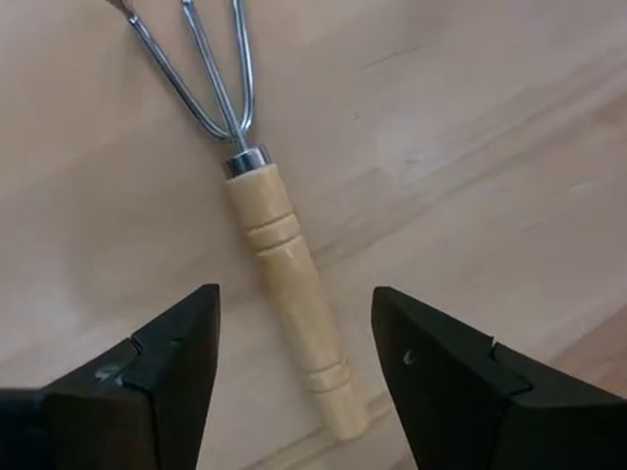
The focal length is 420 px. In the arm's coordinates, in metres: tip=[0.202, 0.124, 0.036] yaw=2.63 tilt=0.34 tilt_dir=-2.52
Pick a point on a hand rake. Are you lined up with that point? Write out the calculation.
Hand rake: pixel (282, 287)
Going straight down, the gripper lands at: (275, 292)
Offset right in the image ≈ 0.003 m
Offset up in the image ≈ 0.001 m
Image right, in the arm's axes = (cos(yaw), sin(yaw)) = (cos(2.63), sin(2.63)) = (-0.872, 0.490)
Image up, in the arm's axes = (-sin(yaw), cos(yaw)) = (-0.490, -0.872)
Move = offset right · image right + offset up · image up = 0.003 · (-0.872, 0.490) + 0.001 · (-0.490, -0.872) = (-0.003, 0.001) m
Target = tip + move = (0.202, 0.124) + (-0.003, 0.001) = (0.199, 0.125) m
Distance to move = √((-0.003)² + 0.001²) = 0.003 m
Lined up (within 0.02 m)? 0.003 < 0.02, so yes
